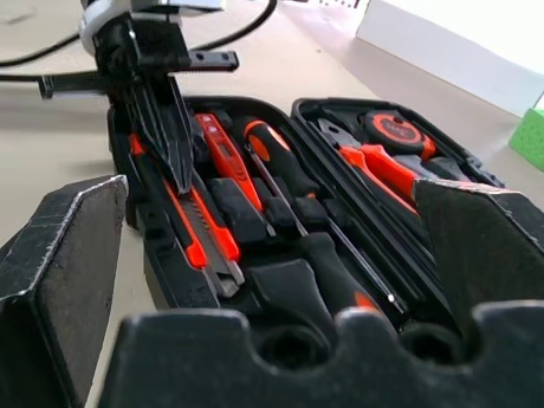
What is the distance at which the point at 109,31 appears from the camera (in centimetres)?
25.0

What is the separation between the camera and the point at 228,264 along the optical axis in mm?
233

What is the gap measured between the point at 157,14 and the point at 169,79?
36 millimetres

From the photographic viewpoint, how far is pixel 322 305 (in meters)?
0.227

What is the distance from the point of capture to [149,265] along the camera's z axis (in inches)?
8.54

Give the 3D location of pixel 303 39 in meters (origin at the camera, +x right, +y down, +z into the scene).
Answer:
(0.042, -0.224, 0.631)

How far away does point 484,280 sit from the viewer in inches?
3.09

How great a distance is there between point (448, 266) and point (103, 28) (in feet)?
0.772

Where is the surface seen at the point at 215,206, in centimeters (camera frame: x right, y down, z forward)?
(-3.1, 0.1, 26.0)

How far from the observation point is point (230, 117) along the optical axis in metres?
0.337

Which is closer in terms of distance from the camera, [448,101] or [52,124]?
[52,124]

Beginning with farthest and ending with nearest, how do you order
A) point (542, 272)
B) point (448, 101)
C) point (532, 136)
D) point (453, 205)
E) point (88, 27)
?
point (448, 101) → point (532, 136) → point (88, 27) → point (453, 205) → point (542, 272)

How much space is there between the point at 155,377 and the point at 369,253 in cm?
23.2

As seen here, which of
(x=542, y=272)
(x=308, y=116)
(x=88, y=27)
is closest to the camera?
(x=542, y=272)

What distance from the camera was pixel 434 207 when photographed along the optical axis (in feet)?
0.318

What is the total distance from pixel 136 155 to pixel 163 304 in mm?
94

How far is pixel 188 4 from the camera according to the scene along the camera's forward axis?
0.720 ft

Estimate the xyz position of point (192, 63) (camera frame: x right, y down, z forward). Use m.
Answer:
(-0.046, -0.081, 0.264)

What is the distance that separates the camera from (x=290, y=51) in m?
0.578

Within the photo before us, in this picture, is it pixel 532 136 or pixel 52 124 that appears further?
pixel 532 136

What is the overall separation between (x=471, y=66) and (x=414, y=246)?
0.411m

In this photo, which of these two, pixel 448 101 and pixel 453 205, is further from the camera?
pixel 448 101

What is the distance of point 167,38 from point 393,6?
0.443m
